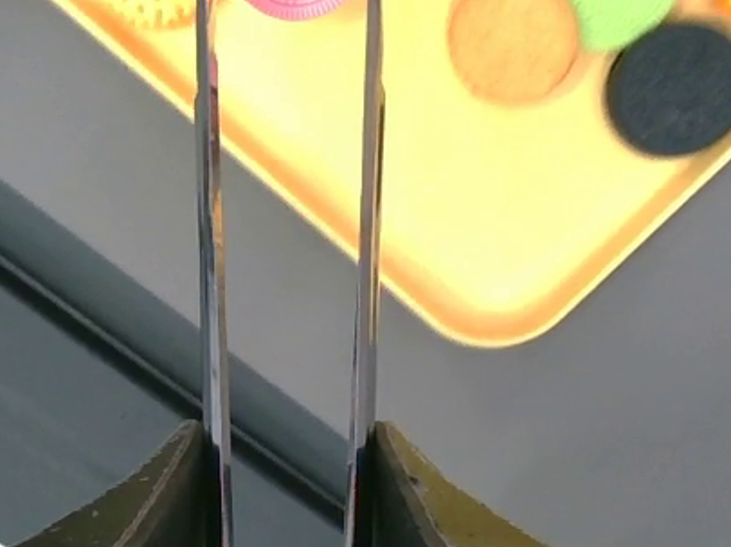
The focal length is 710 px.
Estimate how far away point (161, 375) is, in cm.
32.1
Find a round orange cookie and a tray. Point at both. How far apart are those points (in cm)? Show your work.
Round orange cookie: pixel (514, 27), depth ≈ 23.7 cm
Tray: pixel (514, 206), depth ≈ 26.8 cm
Difference across the image ≈ 5.5 cm
Depth difference = 26.8 - 23.7 = 3.1 cm
Distance = sqrt(difference across the image^2 + depth difference^2) = sqrt(5.5^2 + 3.1^2) = 6.3 cm
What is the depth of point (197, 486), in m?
0.116
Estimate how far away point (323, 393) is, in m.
0.307
